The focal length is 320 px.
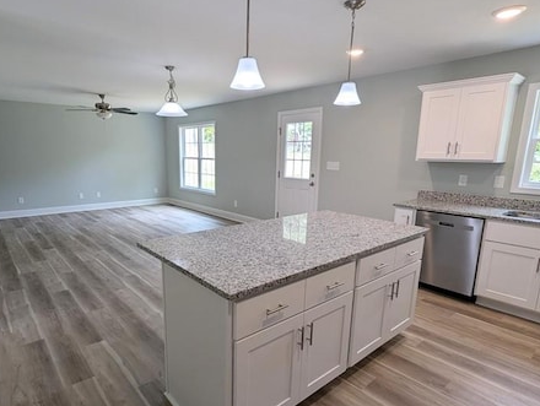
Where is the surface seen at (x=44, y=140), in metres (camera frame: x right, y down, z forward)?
(-4.91, -1.36, 6.56)

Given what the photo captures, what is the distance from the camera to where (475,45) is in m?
3.36

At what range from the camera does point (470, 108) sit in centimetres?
349

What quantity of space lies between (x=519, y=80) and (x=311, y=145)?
2533 millimetres

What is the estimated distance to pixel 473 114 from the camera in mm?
3484

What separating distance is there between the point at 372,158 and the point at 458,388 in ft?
9.97

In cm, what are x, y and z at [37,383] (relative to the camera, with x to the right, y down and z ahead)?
(-147, 114, 182)

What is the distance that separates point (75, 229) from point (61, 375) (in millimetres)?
4238

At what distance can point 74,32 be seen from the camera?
2757 millimetres

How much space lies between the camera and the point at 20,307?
8.87ft

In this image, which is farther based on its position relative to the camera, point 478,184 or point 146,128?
point 146,128

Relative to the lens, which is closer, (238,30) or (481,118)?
(238,30)

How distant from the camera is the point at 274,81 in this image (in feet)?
15.5

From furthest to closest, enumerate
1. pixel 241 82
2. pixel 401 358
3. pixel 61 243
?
pixel 61 243
pixel 401 358
pixel 241 82

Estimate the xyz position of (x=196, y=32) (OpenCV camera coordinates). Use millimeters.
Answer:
(-657, -1485, 2832)

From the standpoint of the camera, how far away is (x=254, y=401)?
1451 mm

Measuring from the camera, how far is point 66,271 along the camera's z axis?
357 cm

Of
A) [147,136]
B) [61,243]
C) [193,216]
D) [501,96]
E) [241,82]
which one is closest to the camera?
[241,82]

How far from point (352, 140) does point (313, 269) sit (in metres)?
3.53

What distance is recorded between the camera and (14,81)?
4477mm

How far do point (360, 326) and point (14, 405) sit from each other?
6.89 feet

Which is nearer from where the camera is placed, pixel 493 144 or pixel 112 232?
pixel 493 144

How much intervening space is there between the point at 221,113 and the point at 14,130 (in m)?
4.29
